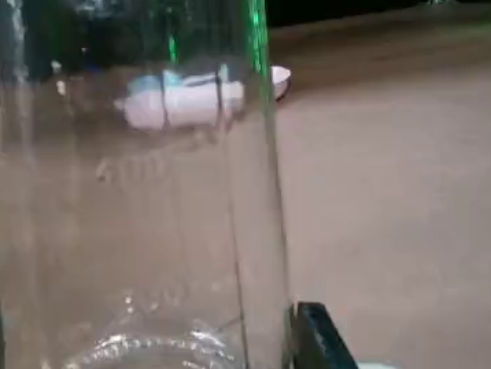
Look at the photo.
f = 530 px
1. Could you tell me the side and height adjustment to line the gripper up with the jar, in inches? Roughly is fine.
Left: 0 inches, up: 3 inches.
